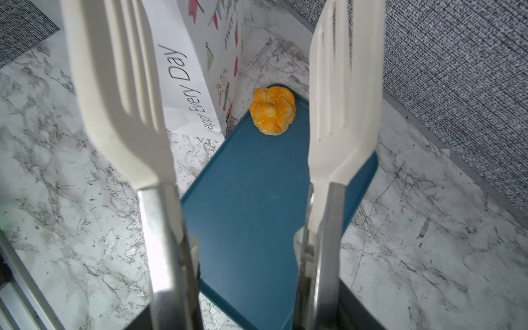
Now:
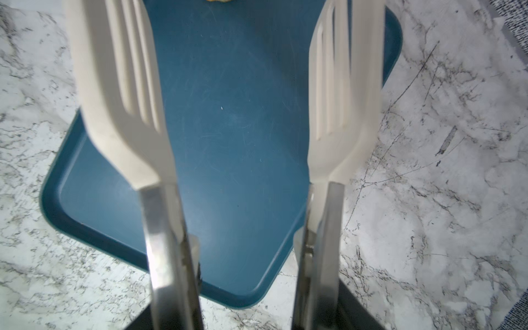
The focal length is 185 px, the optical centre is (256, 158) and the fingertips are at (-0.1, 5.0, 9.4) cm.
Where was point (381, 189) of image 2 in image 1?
[376, 260]
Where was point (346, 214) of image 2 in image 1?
[351, 277]
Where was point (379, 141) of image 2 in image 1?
[371, 221]
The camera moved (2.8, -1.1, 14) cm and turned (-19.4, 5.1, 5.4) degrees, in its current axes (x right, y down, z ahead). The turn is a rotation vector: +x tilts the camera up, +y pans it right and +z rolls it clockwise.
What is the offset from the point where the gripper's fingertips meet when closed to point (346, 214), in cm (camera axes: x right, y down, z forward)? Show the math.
In image 1: (351, 277)
Lens distortion: small, but non-square pixels can throw off triangulation
Depth ≈ 24.6 cm
Right of the camera ≈ 12.1 cm
Down from the camera ≈ 7.0 cm
Offset = (right, down, depth) - fingertips = (12.1, 7.0, 24.6) - (-0.1, 5.0, 9.4) = (12.2, 2.0, 15.2) cm
Between the fingers? no
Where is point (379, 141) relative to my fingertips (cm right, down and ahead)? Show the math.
In image 1: (371, 221)
Lens distortion: small
With the camera's turn undone = (371, 221) rotated by (19.4, -5.1, -5.4) degrees = (347, 146)
Shift in x = 347 - 379 = -32 px
Pixels from centre = 347 - 256 = 91 px
Depth = (focal length × move right - pixels from centre × move ahead) / shift = (185 × 2.8 - 91 × 14) / (-32) = (518 - 1274) / (-32) = -756 / (-32) = 23.6 cm
Right of the camera ≈ 15.8 cm
Down from the camera ≈ -2.0 cm
Offset = (right, down, depth) - fingertips = (15.8, -2.0, 23.6) - (-0.1, 5.0, 9.4) = (15.9, -7.0, 14.2) cm
Between the fingers? no
